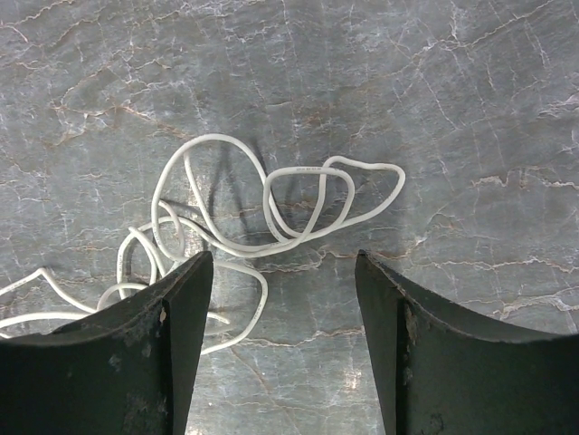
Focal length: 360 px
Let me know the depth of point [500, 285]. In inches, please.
6.7 inches.
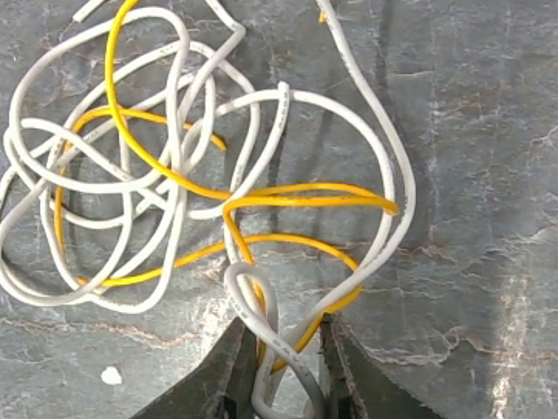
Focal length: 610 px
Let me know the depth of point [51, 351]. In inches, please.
7.9 inches.
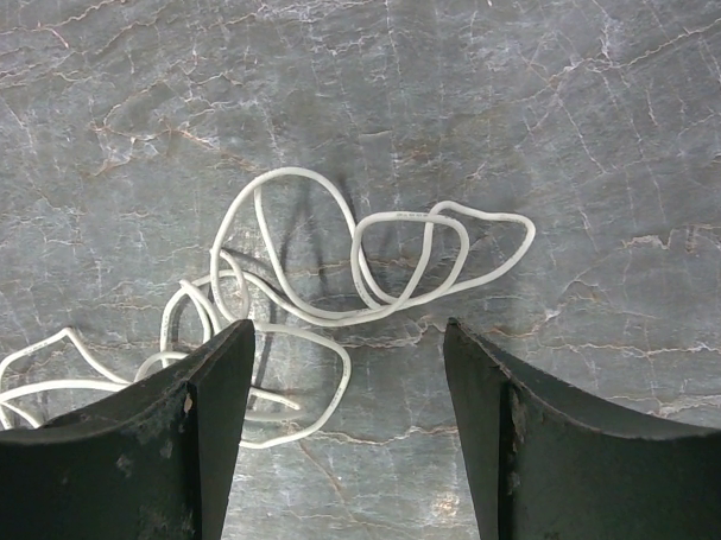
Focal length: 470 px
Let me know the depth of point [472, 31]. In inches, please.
6.8 inches.
